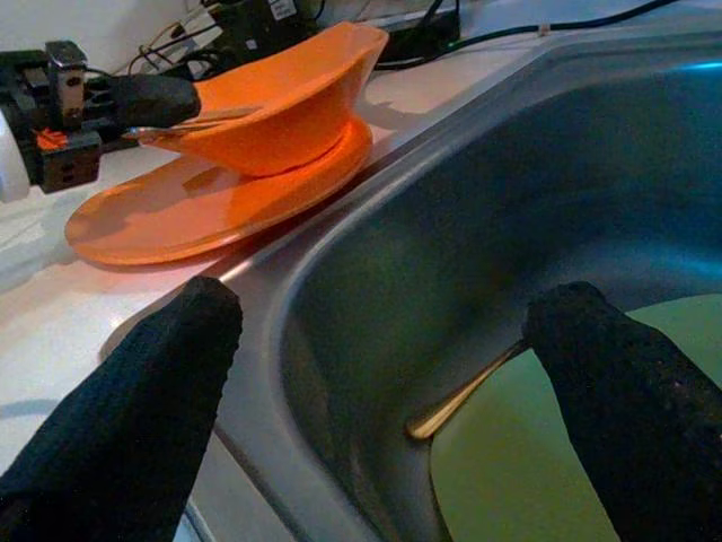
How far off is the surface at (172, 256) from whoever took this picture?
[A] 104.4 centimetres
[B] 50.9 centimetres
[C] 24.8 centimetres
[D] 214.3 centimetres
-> C
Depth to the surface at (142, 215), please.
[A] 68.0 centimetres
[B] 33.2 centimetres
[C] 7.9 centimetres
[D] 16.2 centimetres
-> B
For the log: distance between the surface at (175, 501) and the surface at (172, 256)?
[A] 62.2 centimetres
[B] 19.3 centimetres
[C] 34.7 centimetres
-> B
